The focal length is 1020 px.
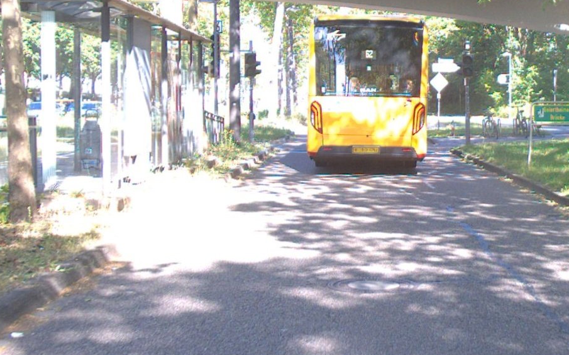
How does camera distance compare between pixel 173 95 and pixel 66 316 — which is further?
pixel 173 95

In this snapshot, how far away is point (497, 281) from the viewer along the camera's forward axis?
8.61m

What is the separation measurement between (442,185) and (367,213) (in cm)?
481

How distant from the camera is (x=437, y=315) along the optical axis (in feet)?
24.0

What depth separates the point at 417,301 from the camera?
7787mm

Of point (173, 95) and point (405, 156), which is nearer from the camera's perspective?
point (173, 95)

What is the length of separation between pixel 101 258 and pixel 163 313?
222cm

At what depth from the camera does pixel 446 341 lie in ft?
21.7

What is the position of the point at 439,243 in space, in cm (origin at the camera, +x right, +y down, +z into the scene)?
(166, 68, 1089)

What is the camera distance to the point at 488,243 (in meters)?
10.9

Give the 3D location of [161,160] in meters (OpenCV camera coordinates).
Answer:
(-1.95, -0.27, 16.60)

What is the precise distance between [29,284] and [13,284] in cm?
18

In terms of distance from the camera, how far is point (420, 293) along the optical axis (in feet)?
26.5

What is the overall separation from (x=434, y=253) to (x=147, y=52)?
21.7 ft

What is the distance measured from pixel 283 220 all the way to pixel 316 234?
1.49 m

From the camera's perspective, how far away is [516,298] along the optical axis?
794 centimetres

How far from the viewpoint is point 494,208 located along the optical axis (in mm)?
14481

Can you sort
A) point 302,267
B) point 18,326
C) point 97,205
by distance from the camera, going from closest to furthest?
point 18,326 < point 302,267 < point 97,205

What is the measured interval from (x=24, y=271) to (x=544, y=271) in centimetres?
446

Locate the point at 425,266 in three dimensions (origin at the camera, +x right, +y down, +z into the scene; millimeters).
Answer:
(1312, 786, 9417)

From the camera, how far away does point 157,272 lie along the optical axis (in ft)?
30.4

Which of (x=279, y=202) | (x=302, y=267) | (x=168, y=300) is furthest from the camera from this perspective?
(x=279, y=202)

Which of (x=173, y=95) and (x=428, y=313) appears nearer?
(x=428, y=313)
